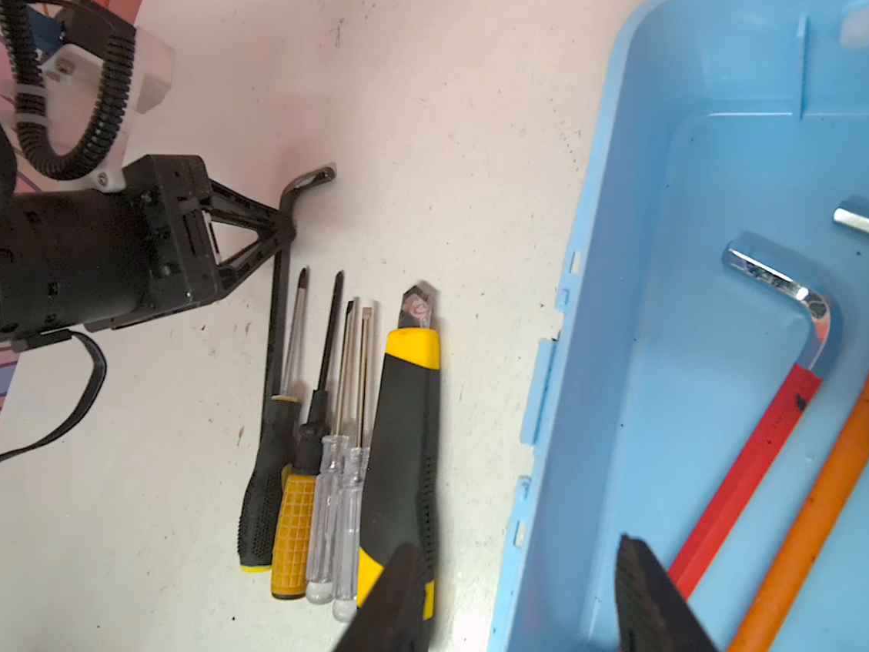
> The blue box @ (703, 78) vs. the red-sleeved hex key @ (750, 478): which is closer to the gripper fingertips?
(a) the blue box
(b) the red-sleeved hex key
b
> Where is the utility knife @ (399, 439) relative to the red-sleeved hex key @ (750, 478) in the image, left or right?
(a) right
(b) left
b
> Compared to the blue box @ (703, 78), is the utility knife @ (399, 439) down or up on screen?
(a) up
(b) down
b
